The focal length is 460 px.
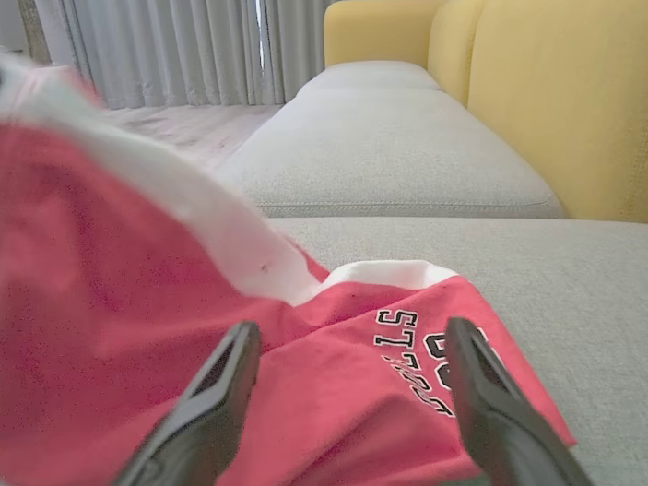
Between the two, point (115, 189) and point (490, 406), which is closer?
point (490, 406)

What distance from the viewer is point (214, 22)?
3.591m

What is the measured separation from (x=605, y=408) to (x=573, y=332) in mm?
63

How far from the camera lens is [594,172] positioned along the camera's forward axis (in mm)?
620

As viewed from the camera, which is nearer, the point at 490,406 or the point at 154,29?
the point at 490,406

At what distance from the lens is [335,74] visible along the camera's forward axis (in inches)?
82.32

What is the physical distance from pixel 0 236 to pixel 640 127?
645 mm

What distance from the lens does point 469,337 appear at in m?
0.095

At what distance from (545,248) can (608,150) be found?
30.5 centimetres

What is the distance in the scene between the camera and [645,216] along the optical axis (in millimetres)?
563

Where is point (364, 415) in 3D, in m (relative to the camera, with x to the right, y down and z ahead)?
(0.016, 0.067, 0.170)

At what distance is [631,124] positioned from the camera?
0.553m

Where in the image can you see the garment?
[143,317]

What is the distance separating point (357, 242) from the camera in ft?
1.301

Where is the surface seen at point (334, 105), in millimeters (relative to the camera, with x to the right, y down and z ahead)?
(27, -339, 1177)

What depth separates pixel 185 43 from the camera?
3.667 metres

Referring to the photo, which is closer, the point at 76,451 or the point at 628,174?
the point at 76,451

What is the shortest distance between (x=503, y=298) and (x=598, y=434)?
0.118 meters
